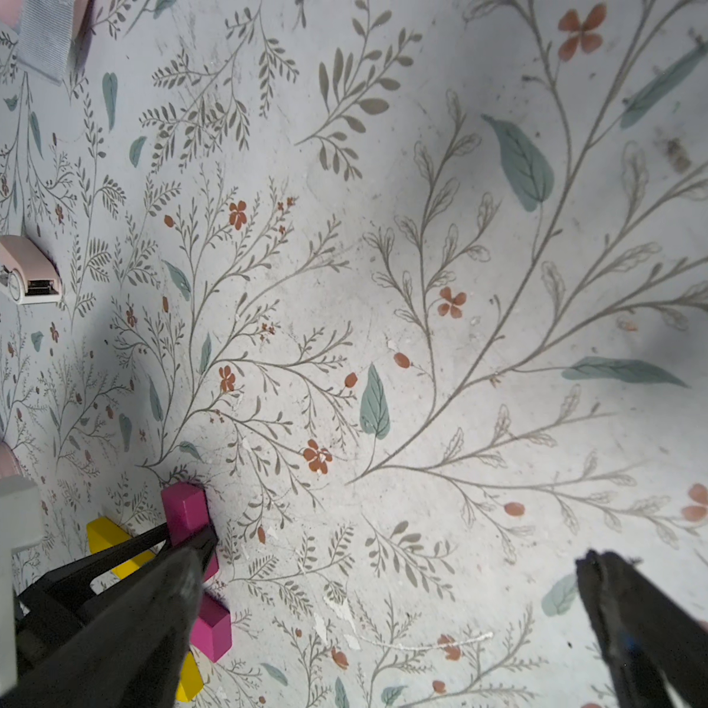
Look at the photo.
**Question:** Measure how far the long yellow plastic brick seen at [104, 532] is from the gripper's fingertips. Roughly is fine. Reply in plain English.
**Answer:** Estimated at 39 cm.

**Question:** In the gripper's own coordinates, how far up or down is the long magenta plastic brick seen at [210, 638] from its approach axis? Roughly is fine. Reply in plain English.
**Answer:** It's 20 cm down.

**Question:** Forward gap along the approach axis between gripper tips and the long magenta plastic brick seen at [210, 638]? Roughly is fine. Reply in plain English.
**Answer:** 10 cm from the fingertips.

